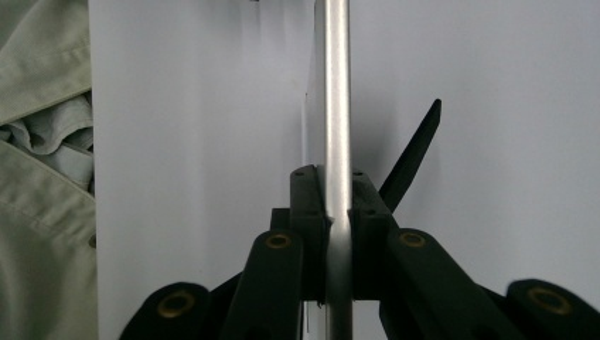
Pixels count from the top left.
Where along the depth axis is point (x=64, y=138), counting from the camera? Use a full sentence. Seen from the camera, point (x=64, y=138) lies at a depth of 28 cm.
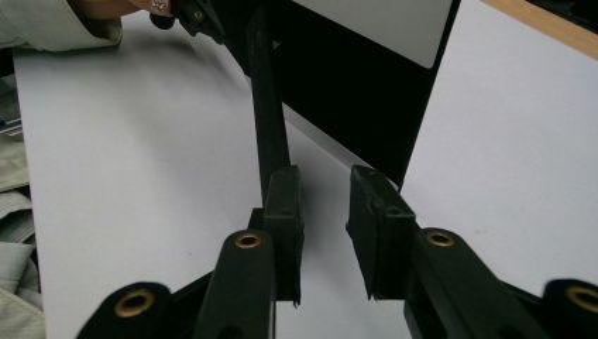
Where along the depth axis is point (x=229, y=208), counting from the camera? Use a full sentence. Seen from the camera, point (x=229, y=208) lies at a depth of 21 cm.
